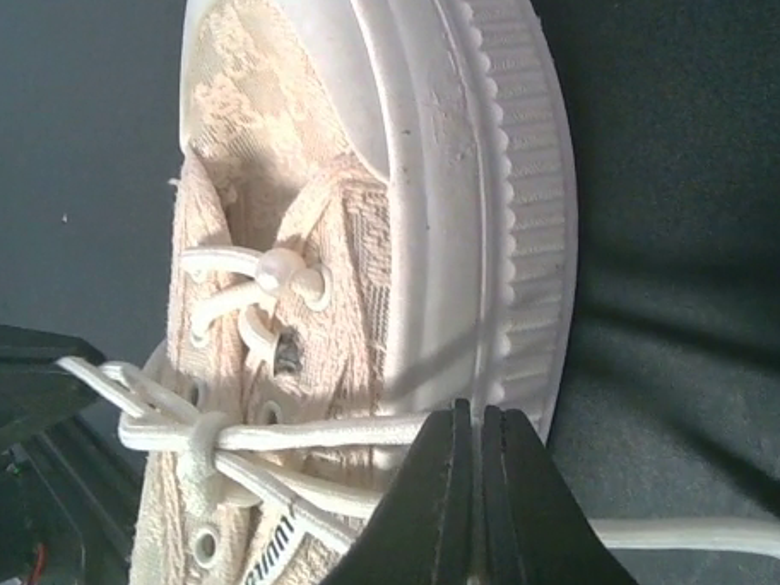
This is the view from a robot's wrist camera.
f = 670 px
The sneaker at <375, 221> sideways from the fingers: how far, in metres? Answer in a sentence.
The left-right offset of the sneaker at <375, 221> with respect to the end effector is 0.018 m to the left.
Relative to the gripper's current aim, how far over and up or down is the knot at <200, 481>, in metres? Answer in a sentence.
The horizontal and vertical correction to target the knot at <200, 481> is 0.054 m to the left and 0.034 m down.
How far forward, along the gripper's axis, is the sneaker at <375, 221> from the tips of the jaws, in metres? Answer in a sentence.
The approach-axis offset between the TCP and the sneaker at <375, 221> is 0.034 m.
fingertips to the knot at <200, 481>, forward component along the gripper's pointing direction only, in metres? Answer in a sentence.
Along the tool axis, the knot at <200, 481> sits beyond the tool tip by 0.023 m.
